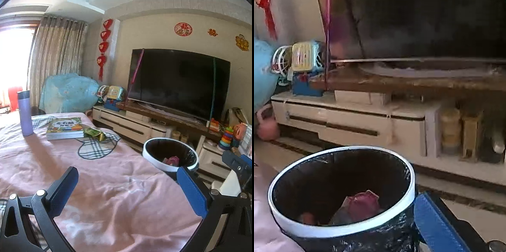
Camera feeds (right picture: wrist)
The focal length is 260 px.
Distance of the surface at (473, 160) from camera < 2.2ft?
no
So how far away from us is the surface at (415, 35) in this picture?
~4.0ft
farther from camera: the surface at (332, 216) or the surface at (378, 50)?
the surface at (378, 50)
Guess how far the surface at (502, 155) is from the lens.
~3.5ft
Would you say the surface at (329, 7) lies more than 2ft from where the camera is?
yes
